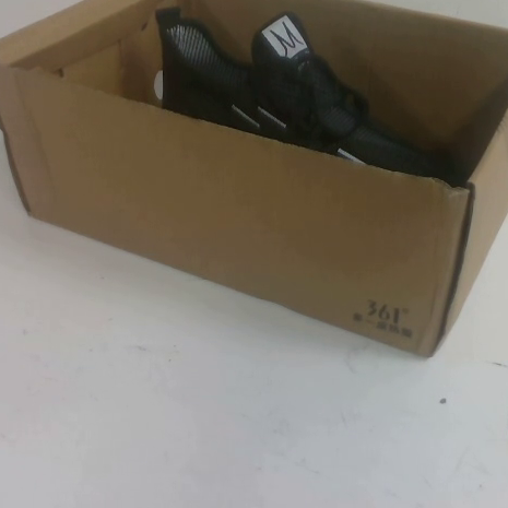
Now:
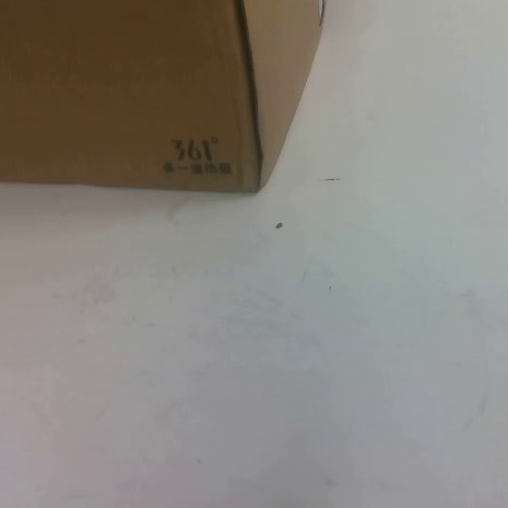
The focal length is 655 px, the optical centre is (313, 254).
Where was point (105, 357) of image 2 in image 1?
[274, 492]
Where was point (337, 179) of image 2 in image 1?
[504, 365]
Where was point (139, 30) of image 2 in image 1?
[373, 222]
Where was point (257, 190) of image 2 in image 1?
[428, 356]
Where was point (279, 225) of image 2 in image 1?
[442, 400]
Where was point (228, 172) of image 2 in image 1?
[408, 336]
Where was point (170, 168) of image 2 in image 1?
[359, 318]
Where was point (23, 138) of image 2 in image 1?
[245, 260]
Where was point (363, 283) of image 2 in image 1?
out of view
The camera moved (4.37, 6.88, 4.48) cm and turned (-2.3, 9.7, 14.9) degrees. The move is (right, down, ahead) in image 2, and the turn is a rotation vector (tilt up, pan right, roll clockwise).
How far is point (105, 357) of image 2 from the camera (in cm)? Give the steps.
Match in image 1: (274, 492)
Lens distortion: small
With the camera's turn undone = (274, 492) rotated by (2.3, -9.7, -14.9) degrees = (223, 483)
Shift in y = 483 - 357 = 126 px
Pixels from centre = 483 - 254 = 229 px
Depth = (focal length * move down - pixels from centre * move ahead) / shift = (655 * 6.88 - 229 * 4.48) / 126 = (4506.4 - 1025.92) / 126 = 3480.48 / 126 = 27.6 cm
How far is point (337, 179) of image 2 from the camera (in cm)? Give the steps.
Match in image 1: (504, 365)
Lens distortion: small
With the camera's turn undone = (504, 365) rotated by (2.3, -9.7, -14.9) degrees = (406, 298)
Shift in y = 298 - 179 = 119 px
Pixels from centre = 298 - 254 = 44 px
Depth = (focal length * move down - pixels from centre * move ahead) / shift = (655 * 6.88 - 44 * 4.48) / 119 = (4506.4 - 197.12) / 119 = 4309.28 / 119 = 36.2 cm
